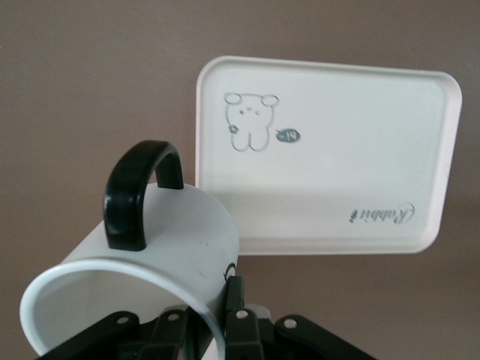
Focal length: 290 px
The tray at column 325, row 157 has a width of 0.310 m.
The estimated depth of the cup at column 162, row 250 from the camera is 0.125 m.
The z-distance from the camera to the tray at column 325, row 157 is 0.340 m.
